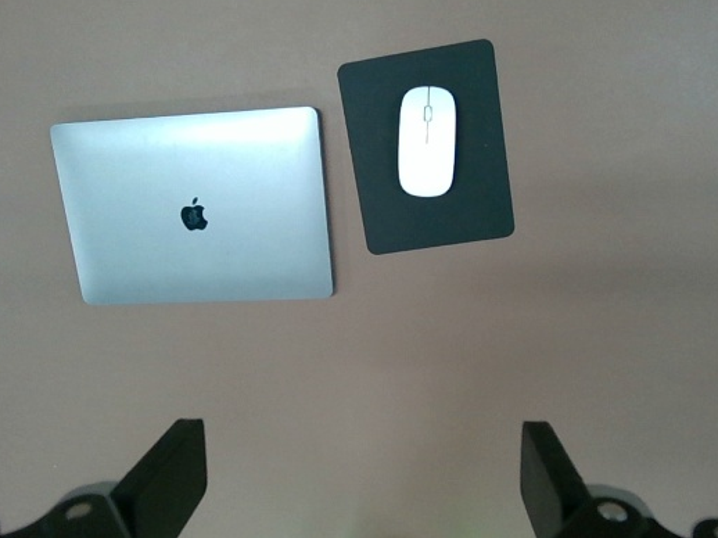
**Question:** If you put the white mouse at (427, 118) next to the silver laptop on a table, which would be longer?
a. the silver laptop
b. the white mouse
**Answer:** a.

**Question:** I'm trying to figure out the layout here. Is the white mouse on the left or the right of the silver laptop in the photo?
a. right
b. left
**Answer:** a.

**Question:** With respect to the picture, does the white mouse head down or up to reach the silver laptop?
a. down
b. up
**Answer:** a.

